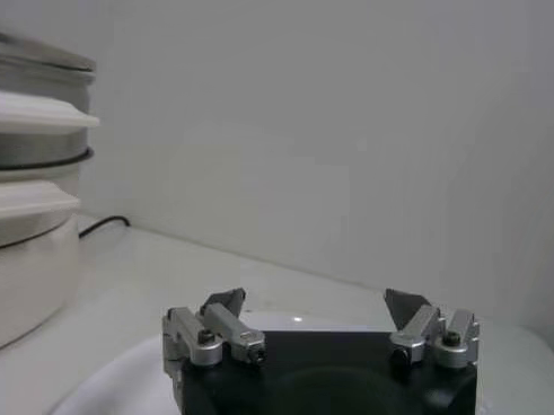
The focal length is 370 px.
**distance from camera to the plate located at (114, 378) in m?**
Around 0.270 meters.

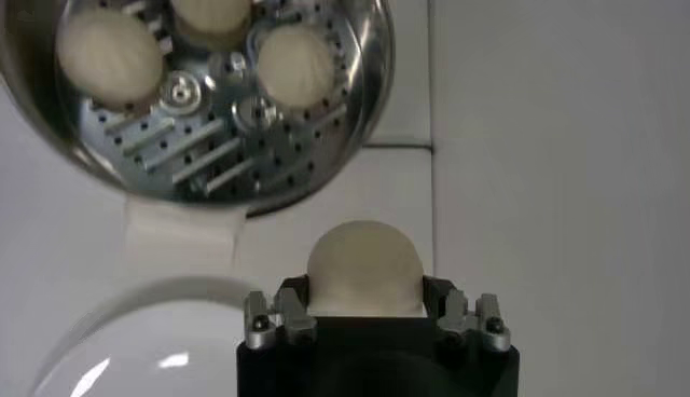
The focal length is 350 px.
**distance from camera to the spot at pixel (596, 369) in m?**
Around 0.270 meters.

